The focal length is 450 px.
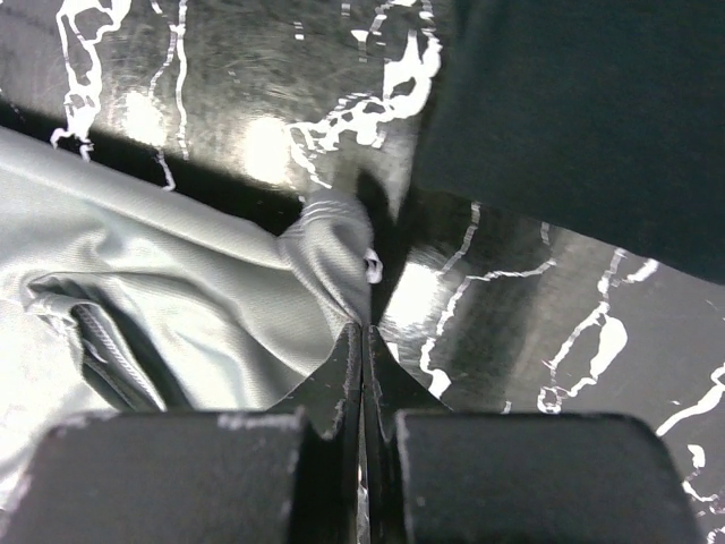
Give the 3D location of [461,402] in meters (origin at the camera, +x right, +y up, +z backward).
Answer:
(0.043, -0.057, -0.202)

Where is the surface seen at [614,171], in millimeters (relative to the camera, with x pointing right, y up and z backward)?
(62, 26, -111)

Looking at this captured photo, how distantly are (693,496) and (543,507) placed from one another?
0.734ft

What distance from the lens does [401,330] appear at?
195 millimetres

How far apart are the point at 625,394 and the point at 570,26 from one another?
14.4cm

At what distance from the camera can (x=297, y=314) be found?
0.185 metres

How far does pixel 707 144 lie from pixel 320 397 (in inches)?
4.27

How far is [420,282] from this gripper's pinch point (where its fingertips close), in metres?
0.045

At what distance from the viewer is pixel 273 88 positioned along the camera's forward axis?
0.545 feet

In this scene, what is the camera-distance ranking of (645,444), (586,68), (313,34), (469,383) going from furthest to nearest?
(469,383) → (313,34) → (586,68) → (645,444)

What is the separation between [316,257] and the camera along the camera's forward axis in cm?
16.2

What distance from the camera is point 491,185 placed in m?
0.120

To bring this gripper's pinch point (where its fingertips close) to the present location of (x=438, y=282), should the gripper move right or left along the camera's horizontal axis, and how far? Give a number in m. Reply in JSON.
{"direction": "right", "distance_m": 0.031}

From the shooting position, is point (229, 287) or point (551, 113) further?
point (229, 287)

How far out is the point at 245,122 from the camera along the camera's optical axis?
17.4 centimetres

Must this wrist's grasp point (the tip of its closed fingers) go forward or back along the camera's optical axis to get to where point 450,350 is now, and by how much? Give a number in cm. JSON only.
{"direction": "forward", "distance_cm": 4.3}

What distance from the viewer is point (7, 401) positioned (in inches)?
10.15

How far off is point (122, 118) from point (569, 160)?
0.578 feet

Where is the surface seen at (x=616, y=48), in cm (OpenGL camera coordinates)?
(5.9, 5.4, -10.4)

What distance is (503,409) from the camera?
0.198 m

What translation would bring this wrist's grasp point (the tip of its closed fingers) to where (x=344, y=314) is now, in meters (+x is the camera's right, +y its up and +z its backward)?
(-0.006, 0.006, -0.012)

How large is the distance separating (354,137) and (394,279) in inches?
2.32

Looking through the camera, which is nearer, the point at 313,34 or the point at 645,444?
the point at 645,444

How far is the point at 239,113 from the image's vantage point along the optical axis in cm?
17.3

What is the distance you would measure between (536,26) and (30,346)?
0.279 metres

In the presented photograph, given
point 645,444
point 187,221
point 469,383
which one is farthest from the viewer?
point 469,383
